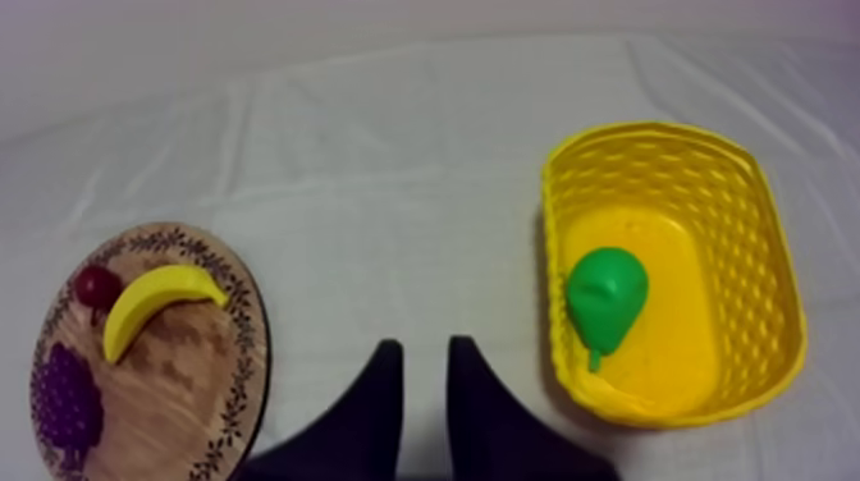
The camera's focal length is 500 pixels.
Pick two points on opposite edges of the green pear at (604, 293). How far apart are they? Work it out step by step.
Physical span ≈ 6.9 cm
Endpoints: (578, 335), (630, 253)
Apparent span = √((630 − 578)² + (335 − 253)²) = 97 px
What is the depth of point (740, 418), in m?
0.330
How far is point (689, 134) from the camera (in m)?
0.341
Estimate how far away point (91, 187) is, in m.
0.503
